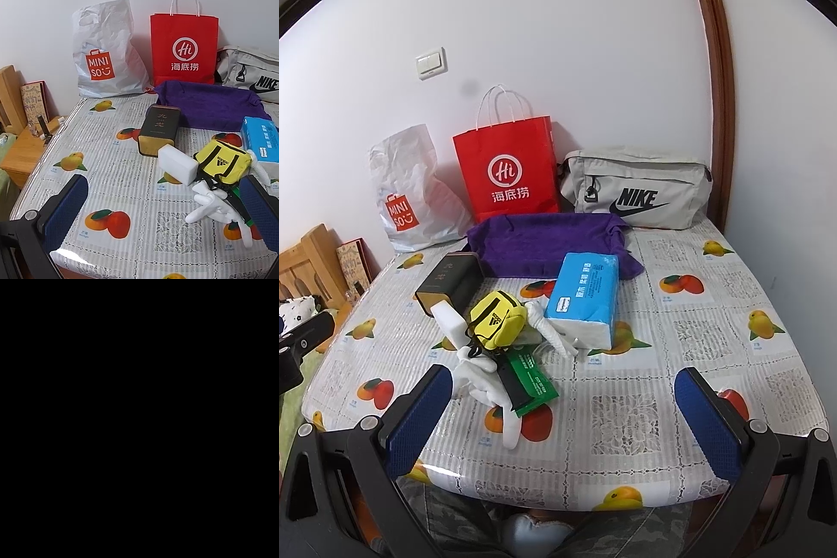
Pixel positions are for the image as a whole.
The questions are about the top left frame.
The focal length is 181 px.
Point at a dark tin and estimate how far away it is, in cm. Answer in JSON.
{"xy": [158, 130], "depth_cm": 38.7}
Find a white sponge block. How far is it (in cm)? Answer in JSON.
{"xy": [178, 163], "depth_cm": 33.5}
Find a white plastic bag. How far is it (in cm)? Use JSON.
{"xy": [105, 52], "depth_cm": 49.1}
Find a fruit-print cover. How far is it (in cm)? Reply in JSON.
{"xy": [123, 170], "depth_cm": 37.9}
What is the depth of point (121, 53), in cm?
50.3
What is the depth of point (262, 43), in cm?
66.1
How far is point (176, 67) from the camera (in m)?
0.619
